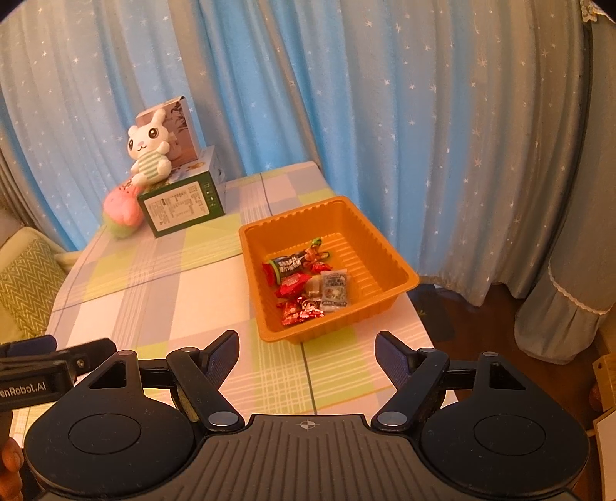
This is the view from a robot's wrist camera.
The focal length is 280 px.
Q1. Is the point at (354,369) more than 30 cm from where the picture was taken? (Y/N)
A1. Y

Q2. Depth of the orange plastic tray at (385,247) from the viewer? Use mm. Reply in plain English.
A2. The distance from the camera to the orange plastic tray at (385,247) is 422 mm.

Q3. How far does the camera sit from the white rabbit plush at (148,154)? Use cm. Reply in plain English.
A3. The camera is separated from the white rabbit plush at (148,154) by 60.5 cm.

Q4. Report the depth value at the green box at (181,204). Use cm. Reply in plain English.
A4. From the viewpoint of this photo, the green box at (181,204) is 66.5 cm away.

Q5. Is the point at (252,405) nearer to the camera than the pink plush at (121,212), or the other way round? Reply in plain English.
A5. Depth-wise, of the pink plush at (121,212) and the point at (252,405), the nearer is the point at (252,405).

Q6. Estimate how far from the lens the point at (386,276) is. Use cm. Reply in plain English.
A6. The point at (386,276) lies at roughly 42.7 cm from the camera.

